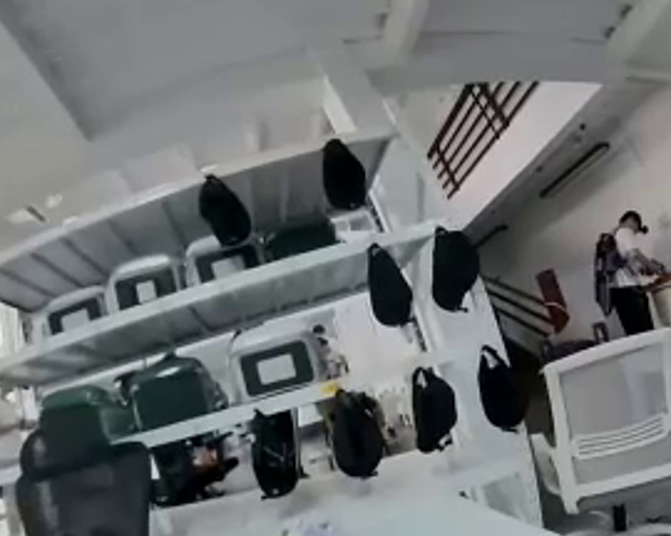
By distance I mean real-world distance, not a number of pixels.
distance from the spot at pixel (x=227, y=78) to the spot at pixel (x=361, y=269) is roughly 1.45 m
The range from the camera to the spot at pixel (x=123, y=199) is 1.26 m.
Of the spot at pixel (x=513, y=373) and the spot at pixel (x=361, y=269), the shallower in depth is the spot at pixel (x=513, y=373).
The camera's distance to the spot at pixel (x=239, y=169) is greater than its distance to the spot at pixel (x=140, y=415) by 0.27 m.
The picture puts the spot at pixel (x=227, y=78) at a depth of 2.15 m.
The spot at pixel (x=547, y=259) lies at roughly 4.70 m from the camera.
A string stretched from the spot at pixel (x=513, y=373) to the spot at pixel (x=140, y=415) would measure 1.26 m.
